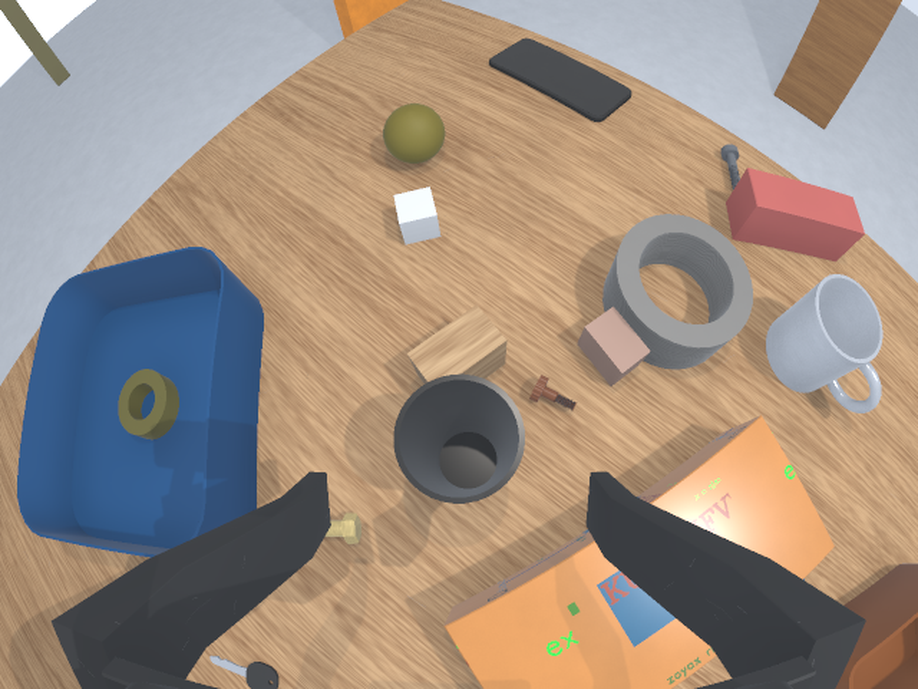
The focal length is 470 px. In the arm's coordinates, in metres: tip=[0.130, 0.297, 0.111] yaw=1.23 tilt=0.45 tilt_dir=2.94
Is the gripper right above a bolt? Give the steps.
Bolt: pixel (346, 528)
Spot straight below the gripper: (473, 509)
Error right in the picture ≈ -0.085 m
Error up in the picture ≈ -0.015 m
Picture right, in the arm's axes = (cos(yaw), sin(yaw)) = (cos(1.23), sin(1.23)) = (0.334, 0.942)
Picture up, in the arm's axes = (-sin(yaw), cos(yaw)) = (-0.942, 0.334)
Move = error right * picture right + error up * picture up = -0.085 * (0.334, 0.942) + (-0.015) * (-0.942, 0.334) = (-0.014, -0.085) m
Target = tip + move = (0.130, 0.297) + (-0.014, -0.085) = (0.116, 0.212) m
Length of the move = sqrt((-0.014)^2 + (-0.085)^2) = 0.086 m
Lined up (within 0.02 m)? 0.086 >= 0.02, so no
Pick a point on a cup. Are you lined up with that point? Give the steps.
Cup: pixel (459, 438)
Spot straight below the gripper: (473, 509)
Error right in the picture ≈ -0.009 m
Error up in the picture ≈ 0.050 m
Picture right, in the arm's axes = (cos(yaw), sin(yaw)) = (cos(1.23), sin(1.23)) = (0.334, 0.942)
Picture up, in the arm's axes = (-sin(yaw), cos(yaw)) = (-0.942, 0.334)
Move = error right * picture right + error up * picture up = -0.009 * (0.334, 0.942) + 0.050 * (-0.942, 0.334) = (-0.050, 0.008) m
Target = tip + move = (0.130, 0.297) + (-0.050, 0.008) = (0.080, 0.305) m
Length of the move = sqrt((-0.050)^2 + 0.008^2) = 0.051 m
Lined up (within 0.02 m)? 0.051 >= 0.02, so no
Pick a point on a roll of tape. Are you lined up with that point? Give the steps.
Roll of tape: pixel (699, 263)
Spot straight below the gripper: (473, 509)
Error right in the picture ≈ 0.185 m
Error up in the picture ≈ 0.177 m
Picture right, in the arm's axes = (cos(yaw), sin(yaw)) = (cos(1.23), sin(1.23)) = (0.334, 0.942)
Picture up, in the arm's axes = (-sin(yaw), cos(yaw)) = (-0.942, 0.334)
Move = error right * picture right + error up * picture up = 0.185 * (0.334, 0.942) + 0.177 * (-0.942, 0.334) = (-0.105, 0.233) m
Target = tip + move = (0.130, 0.297) + (-0.105, 0.233) = (0.025, 0.530) m
Length of the move = sqrt((-0.105)^2 + 0.233^2) = 0.256 m
Lined up (within 0.02 m)? 0.256 >= 0.02, so no
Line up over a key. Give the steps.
Key: pixel (251, 673)
Spot straight below the gripper: (473, 509)
Error right in the picture ≈ -0.166 m
Error up in the picture ≈ -0.137 m
Picture right, in the arm's axes = (cos(yaw), sin(yaw)) = (cos(1.23), sin(1.23)) = (0.334, 0.942)
Picture up, in the arm's axes = (-sin(yaw), cos(yaw)) = (-0.942, 0.334)
Move = error right * picture right + error up * picture up = -0.166 * (0.334, 0.942) + (-0.137) * (-0.942, 0.334) = (0.074, -0.202) m
Target = tip + move = (0.130, 0.297) + (0.074, -0.202) = (0.204, 0.095) m
Length of the move = sqrt(0.074^2 + (-0.202)^2) = 0.215 m
Lined up to begin with (within 0.02 m)? 0.215 >= 0.02, so no
